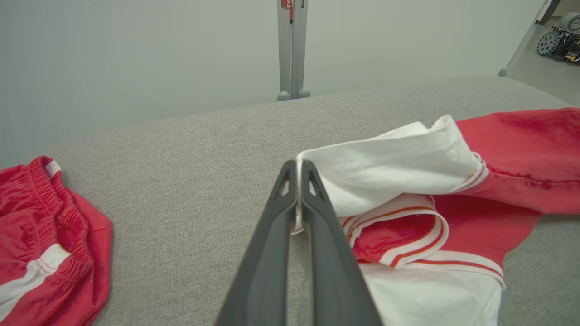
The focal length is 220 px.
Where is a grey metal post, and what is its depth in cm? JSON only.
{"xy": [296, 50], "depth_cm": 63.1}
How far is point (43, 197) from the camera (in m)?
0.217
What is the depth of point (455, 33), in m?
0.745
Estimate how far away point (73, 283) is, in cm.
15.3
